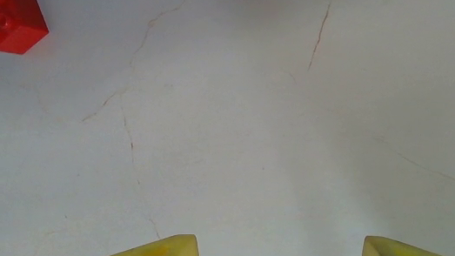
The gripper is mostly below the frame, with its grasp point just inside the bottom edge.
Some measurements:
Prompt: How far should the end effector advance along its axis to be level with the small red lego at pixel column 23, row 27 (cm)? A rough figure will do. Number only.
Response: 15

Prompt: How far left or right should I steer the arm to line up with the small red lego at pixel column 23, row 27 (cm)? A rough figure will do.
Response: left: 17

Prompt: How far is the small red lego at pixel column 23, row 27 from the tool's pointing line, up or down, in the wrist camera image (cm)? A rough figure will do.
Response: up: 3

